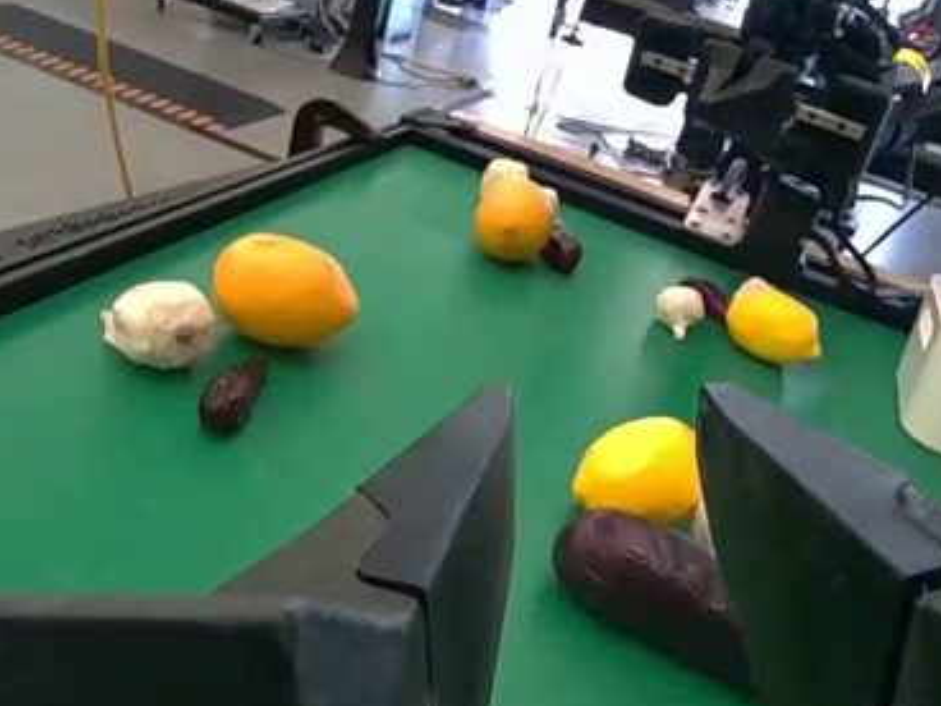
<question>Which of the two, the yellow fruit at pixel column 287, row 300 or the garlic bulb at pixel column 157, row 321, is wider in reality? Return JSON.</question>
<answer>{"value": "yellow fruit"}</answer>
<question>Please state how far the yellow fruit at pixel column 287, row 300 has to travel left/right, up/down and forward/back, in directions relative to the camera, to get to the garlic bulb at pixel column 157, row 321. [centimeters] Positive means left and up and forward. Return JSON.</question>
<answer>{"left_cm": 5.1, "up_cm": -0.9, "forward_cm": -3.6}</answer>
